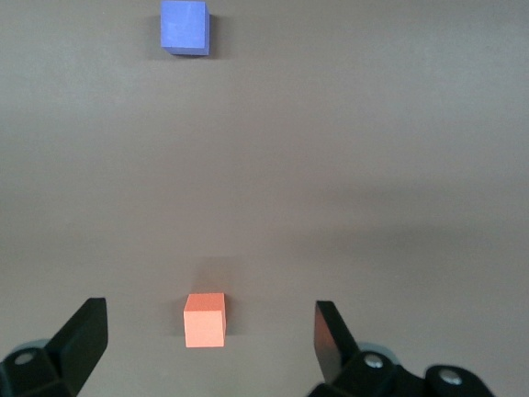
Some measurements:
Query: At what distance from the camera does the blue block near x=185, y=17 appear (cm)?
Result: It's 47.6 cm away.
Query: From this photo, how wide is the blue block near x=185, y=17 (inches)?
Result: Something like 2.5 in.
